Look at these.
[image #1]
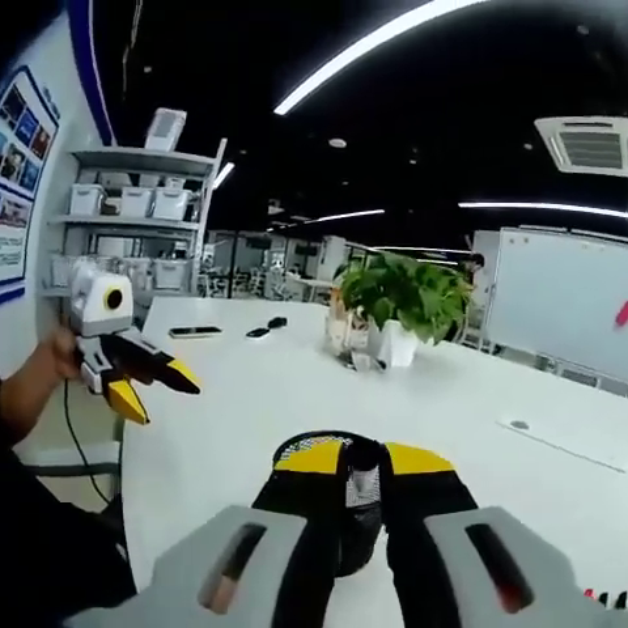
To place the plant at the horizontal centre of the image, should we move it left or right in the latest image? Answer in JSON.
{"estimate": "left"}

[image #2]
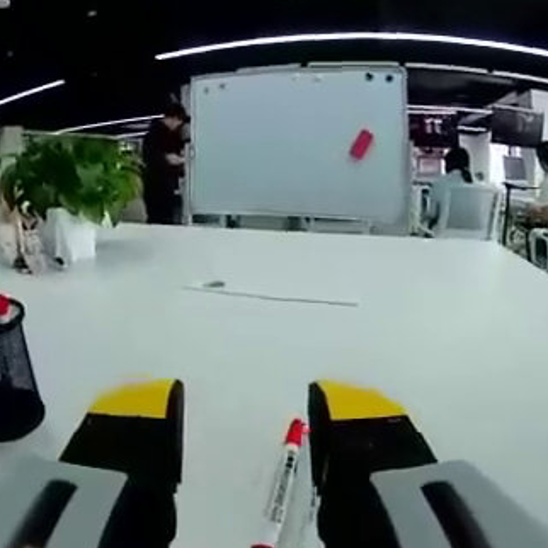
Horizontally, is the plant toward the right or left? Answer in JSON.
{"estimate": "left"}

